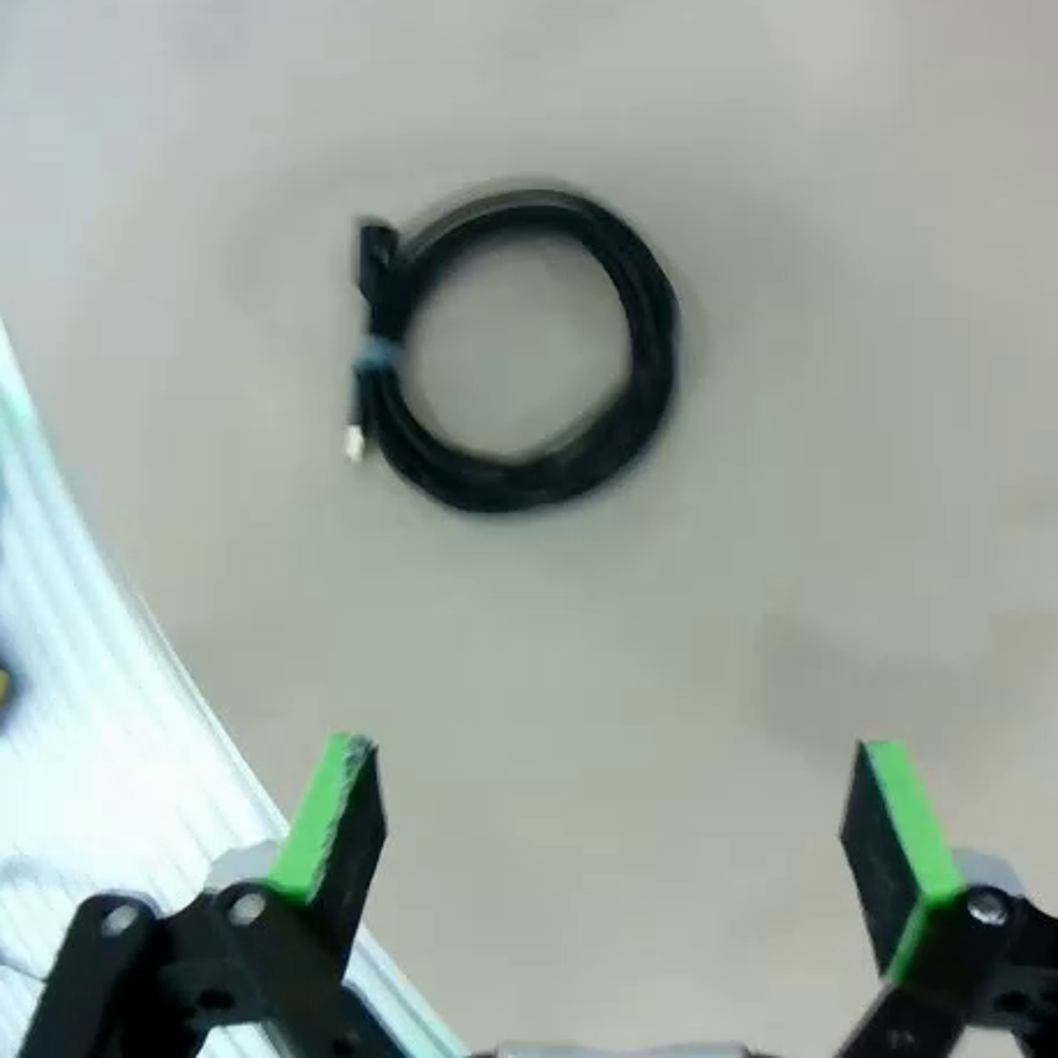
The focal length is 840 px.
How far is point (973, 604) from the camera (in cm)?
31.0
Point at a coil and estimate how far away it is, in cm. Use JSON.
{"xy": [516, 343], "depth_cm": 33.9}
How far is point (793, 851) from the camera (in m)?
0.31
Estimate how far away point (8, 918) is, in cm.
51.5
